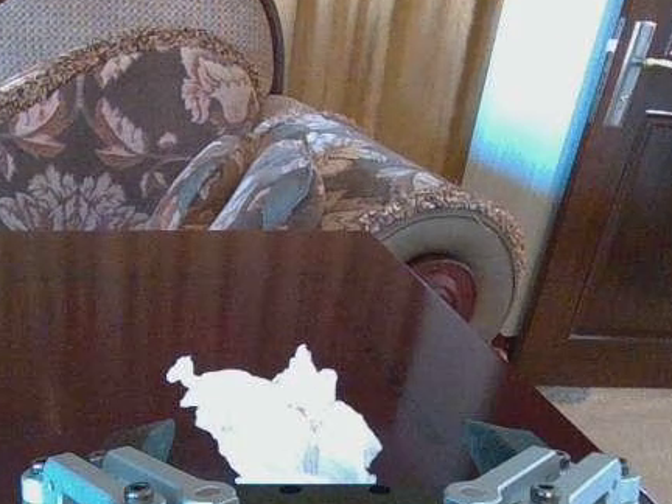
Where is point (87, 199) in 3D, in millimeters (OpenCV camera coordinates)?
(-498, -105, 1193)

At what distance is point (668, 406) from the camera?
5.986 ft

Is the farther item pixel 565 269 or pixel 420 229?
pixel 565 269

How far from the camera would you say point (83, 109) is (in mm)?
1182

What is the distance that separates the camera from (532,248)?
5.669ft

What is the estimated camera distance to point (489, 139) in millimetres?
1942

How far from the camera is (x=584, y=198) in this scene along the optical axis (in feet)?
5.288

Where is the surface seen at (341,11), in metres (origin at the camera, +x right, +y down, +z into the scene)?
(0.015, -0.827, 2.156)

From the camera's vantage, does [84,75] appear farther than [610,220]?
No

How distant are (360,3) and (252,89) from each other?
3.333 feet

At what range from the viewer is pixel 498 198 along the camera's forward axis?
188.0cm

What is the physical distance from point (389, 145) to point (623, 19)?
39.97 inches

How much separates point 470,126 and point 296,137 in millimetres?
1432

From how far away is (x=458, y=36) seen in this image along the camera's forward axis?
7.541 feet

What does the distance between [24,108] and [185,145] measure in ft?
1.043

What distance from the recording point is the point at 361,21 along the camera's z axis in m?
2.188

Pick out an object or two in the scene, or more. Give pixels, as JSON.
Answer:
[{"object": "crumpled white paper", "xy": [274, 419]}]

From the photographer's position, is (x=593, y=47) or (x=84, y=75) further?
(x=593, y=47)
